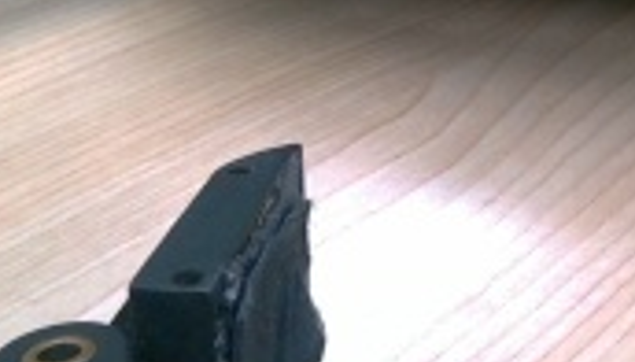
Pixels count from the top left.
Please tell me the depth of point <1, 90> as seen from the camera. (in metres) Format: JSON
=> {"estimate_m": 0.199}
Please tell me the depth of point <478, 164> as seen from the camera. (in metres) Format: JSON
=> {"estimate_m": 0.198}
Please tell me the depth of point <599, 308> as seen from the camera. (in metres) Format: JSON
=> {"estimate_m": 0.180}
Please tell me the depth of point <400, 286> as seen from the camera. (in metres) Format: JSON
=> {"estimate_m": 0.180}
